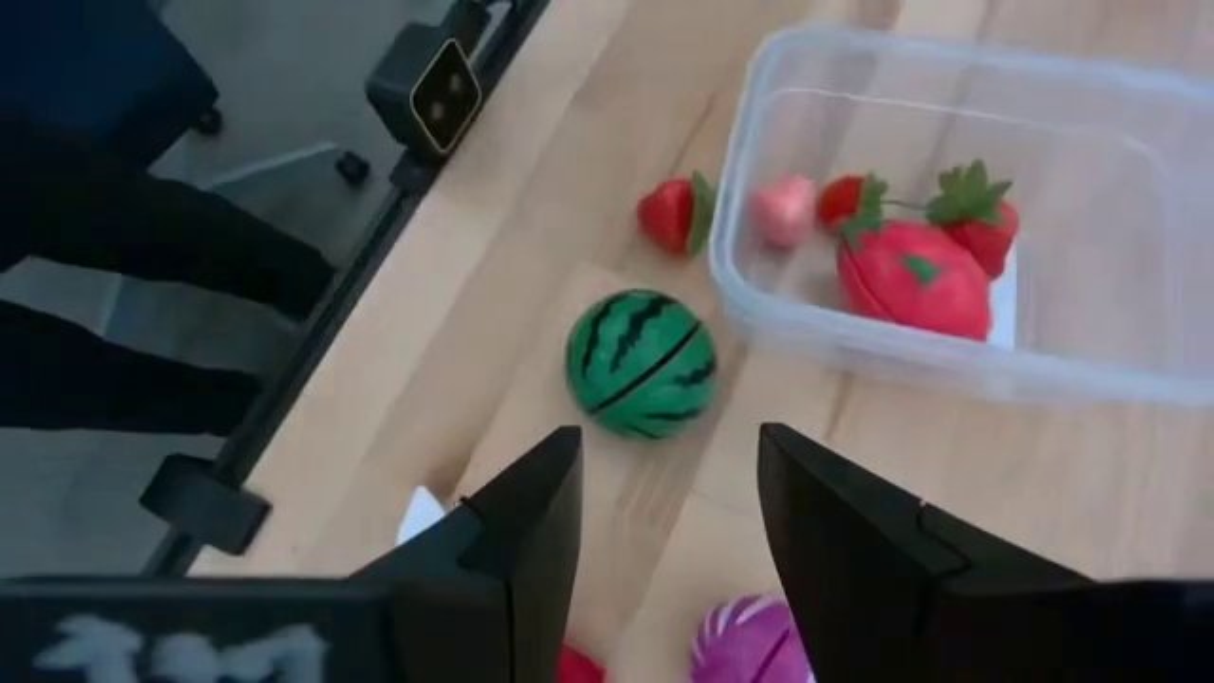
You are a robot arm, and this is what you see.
Numbering the items starting from the image's left edge, which gets number 1, the green striped ball or the small strawberry at [977, 205]? Answer in JSON.
=> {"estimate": "the green striped ball"}
If I want a cropped picture showing the green striped ball without the small strawberry at [977, 205], should I cut from the right or left side? Answer in JSON.
=> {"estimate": "right"}
